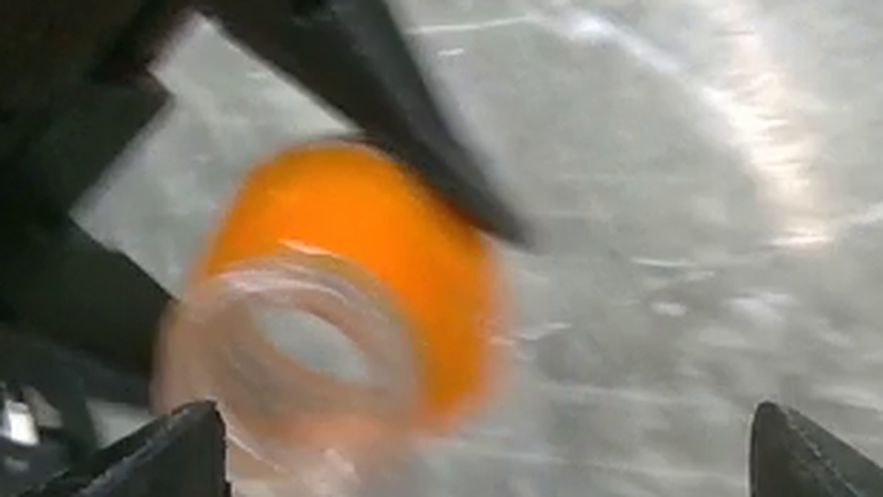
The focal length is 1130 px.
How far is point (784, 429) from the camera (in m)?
0.130
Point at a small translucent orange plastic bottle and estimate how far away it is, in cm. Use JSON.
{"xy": [335, 321], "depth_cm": 17.4}
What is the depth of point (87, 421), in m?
0.506
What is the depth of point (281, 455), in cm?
17.3
